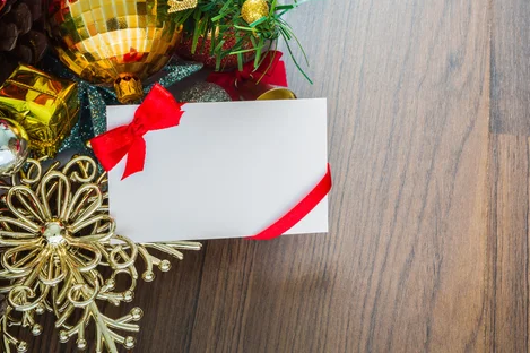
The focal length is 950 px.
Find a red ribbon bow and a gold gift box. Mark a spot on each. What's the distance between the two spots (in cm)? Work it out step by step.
Red ribbon bow: at (135, 131), depth ≈ 40.1 cm
Gold gift box: at (40, 106), depth ≈ 39.2 cm
Gap across the image ≈ 3.9 cm
Depth gap = 40.1 - 39.2 = 0.9 cm
Distance = √(gap across the image² + depth gap²) = √(3.9² + 0.9²) = 4.0 cm
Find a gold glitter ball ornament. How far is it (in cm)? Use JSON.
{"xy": [114, 25], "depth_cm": 38.6}
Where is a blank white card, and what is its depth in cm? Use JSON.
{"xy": [223, 171], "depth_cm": 41.7}
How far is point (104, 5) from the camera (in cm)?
38.5
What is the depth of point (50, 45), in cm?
40.8
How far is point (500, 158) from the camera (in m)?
0.488
